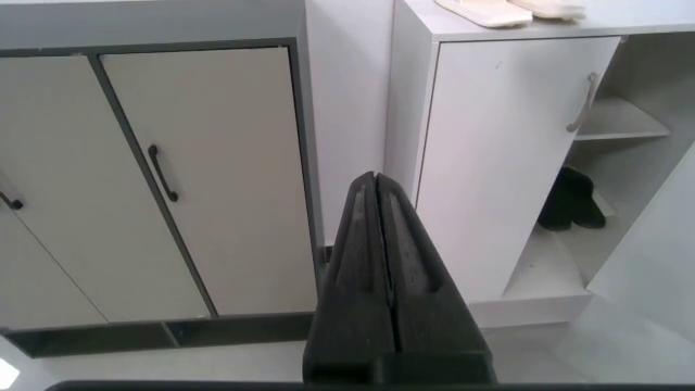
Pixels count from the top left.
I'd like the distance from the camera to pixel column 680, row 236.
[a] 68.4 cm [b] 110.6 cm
a
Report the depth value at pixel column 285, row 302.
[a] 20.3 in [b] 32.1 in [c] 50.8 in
b
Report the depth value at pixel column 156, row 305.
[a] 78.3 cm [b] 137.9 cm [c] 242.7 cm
a
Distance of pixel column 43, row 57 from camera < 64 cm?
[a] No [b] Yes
b
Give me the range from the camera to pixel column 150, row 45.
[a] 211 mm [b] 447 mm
b
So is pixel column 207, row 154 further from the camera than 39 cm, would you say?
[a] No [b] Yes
b
